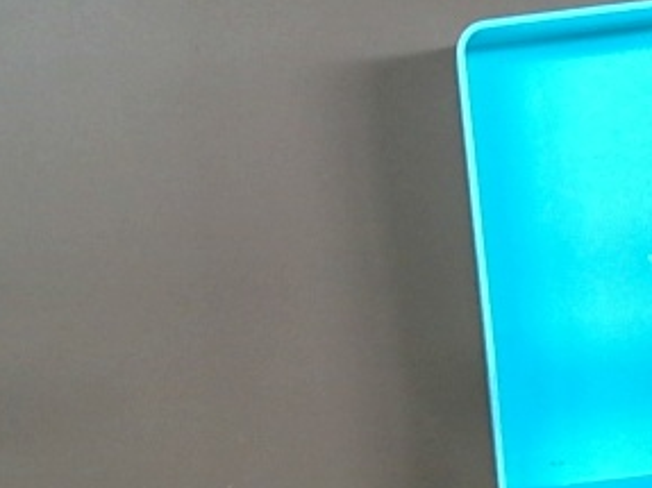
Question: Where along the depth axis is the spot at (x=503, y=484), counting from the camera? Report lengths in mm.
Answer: ~497mm

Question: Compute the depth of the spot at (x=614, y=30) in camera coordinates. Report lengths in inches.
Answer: ~20.9in

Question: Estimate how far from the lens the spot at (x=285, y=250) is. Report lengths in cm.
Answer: ~56.7cm

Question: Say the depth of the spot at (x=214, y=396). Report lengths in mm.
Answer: ~588mm

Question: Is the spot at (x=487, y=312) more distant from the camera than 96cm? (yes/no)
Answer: no

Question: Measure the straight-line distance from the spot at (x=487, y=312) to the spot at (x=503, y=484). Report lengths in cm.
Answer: ~10.0cm

